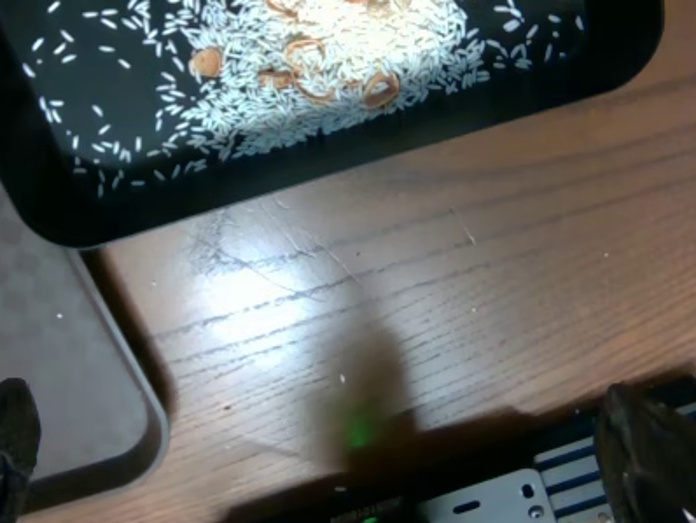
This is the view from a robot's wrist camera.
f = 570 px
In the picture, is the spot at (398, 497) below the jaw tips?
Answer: Yes.
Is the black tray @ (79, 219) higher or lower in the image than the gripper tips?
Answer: Higher.
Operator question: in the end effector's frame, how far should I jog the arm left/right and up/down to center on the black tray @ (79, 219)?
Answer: Left by 10.8 cm; down by 3.6 cm.
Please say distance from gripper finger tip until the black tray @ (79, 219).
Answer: 20.4 cm.
